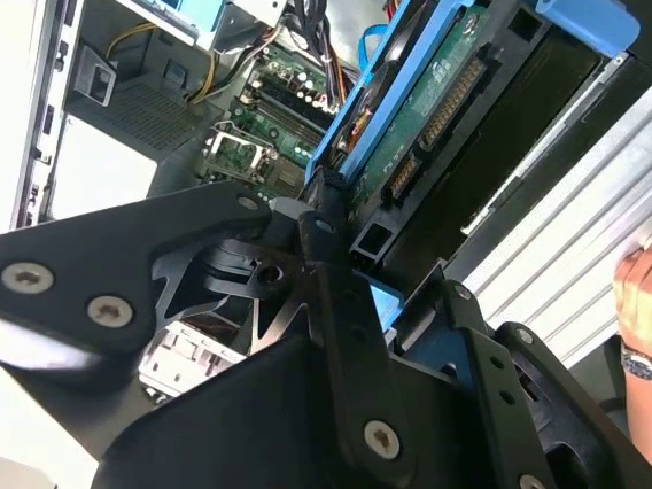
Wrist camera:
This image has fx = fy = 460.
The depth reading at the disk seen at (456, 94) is ten centimetres.
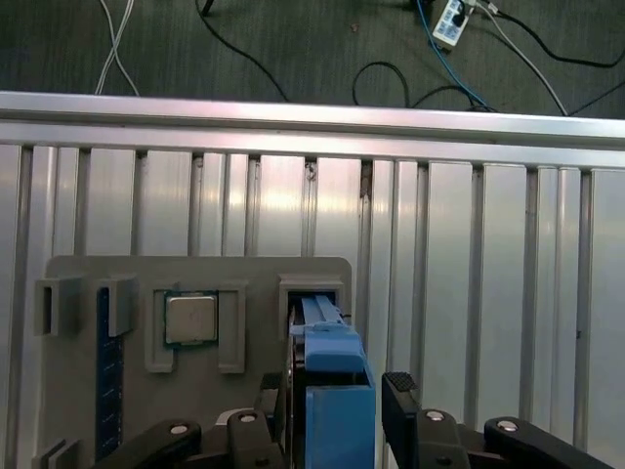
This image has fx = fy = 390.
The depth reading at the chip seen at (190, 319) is twenty-five centimetres.
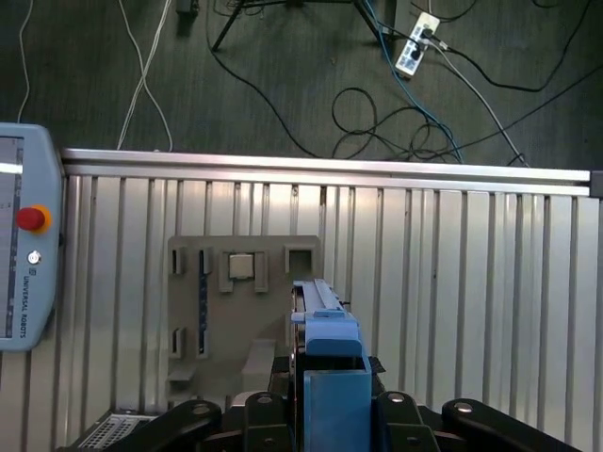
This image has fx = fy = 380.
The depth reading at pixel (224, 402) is fifty-one centimetres.
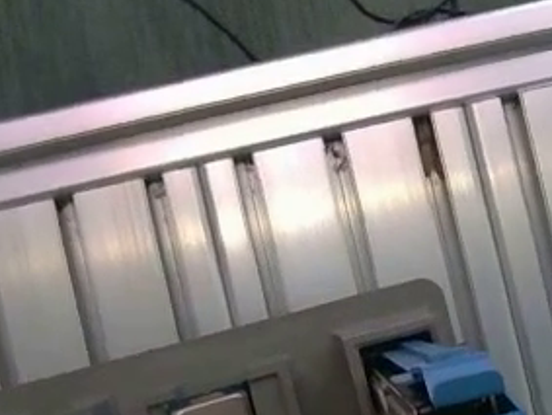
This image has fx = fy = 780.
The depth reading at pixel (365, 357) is twenty-nine centimetres.
